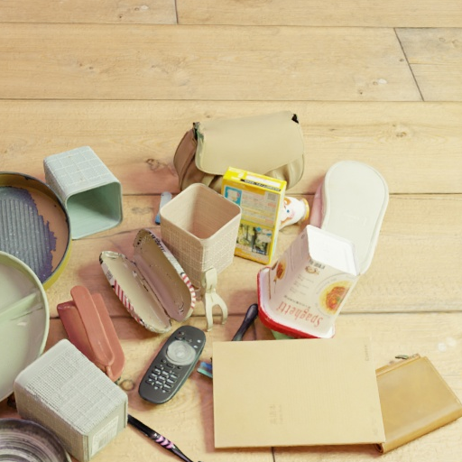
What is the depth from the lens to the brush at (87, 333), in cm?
108.7
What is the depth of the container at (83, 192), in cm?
125.9
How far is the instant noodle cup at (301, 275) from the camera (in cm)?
111.2
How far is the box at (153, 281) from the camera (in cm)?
115.1
